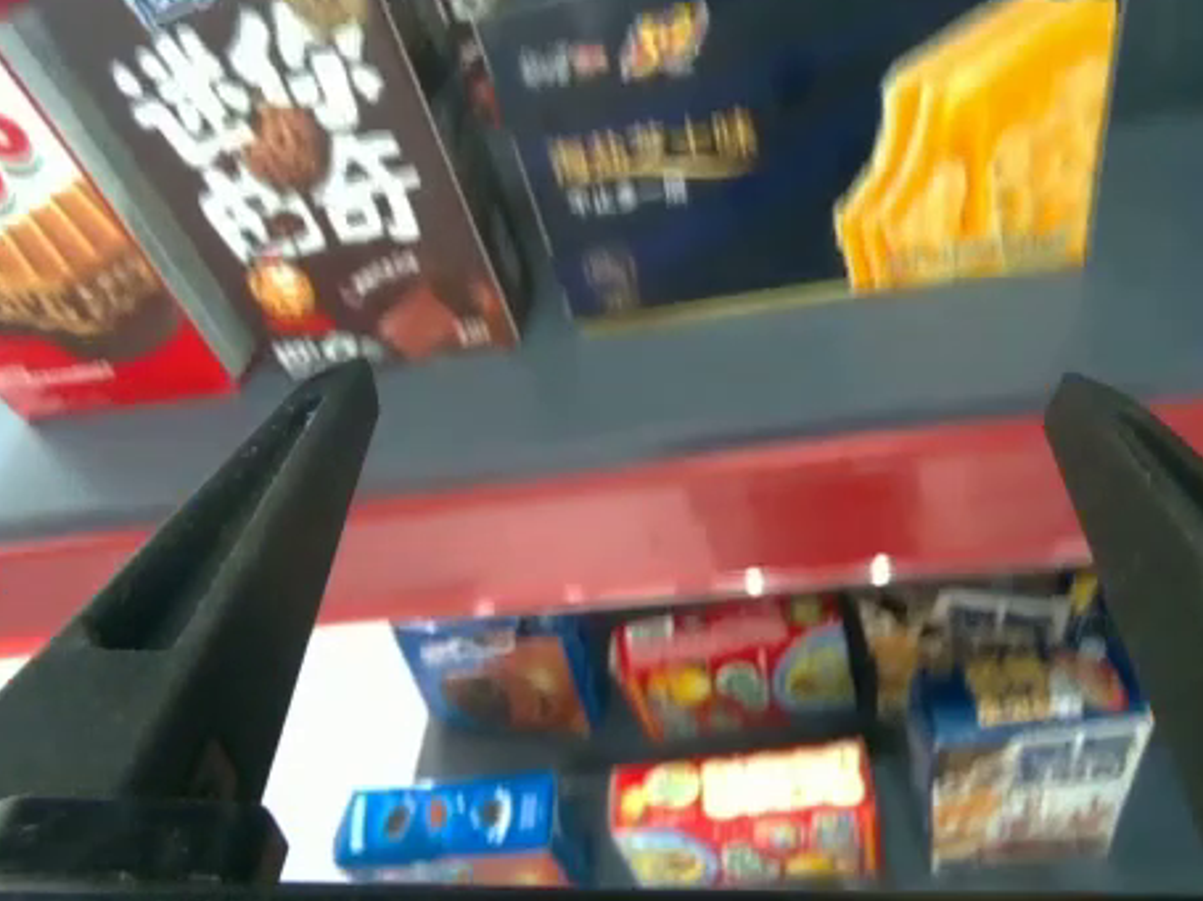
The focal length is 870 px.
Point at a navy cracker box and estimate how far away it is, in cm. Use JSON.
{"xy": [781, 128], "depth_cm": 23.5}
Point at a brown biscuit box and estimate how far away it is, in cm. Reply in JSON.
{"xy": [239, 64], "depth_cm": 22.2}
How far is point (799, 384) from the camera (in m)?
0.244
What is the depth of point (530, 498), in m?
0.244
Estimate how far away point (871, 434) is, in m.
0.229
